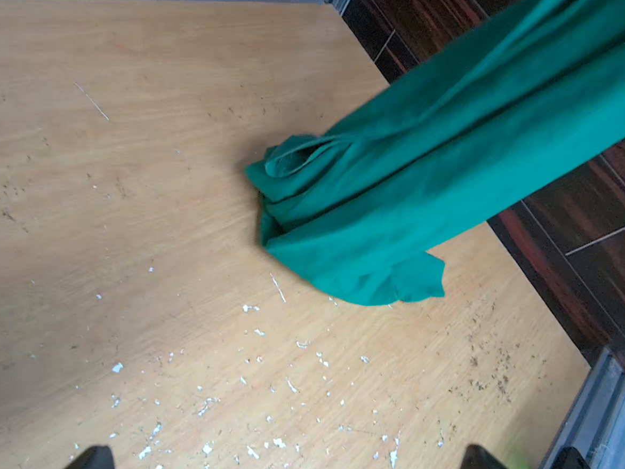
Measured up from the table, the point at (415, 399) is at 0 mm.
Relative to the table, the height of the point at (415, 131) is 177 mm.
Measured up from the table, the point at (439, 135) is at 187 mm.
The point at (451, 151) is 188 mm above the table.
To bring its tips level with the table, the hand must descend 209 mm.
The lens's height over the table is 307 mm.
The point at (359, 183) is 118 mm above the table.
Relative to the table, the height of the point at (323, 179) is 92 mm.
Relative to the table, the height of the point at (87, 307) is 0 mm.
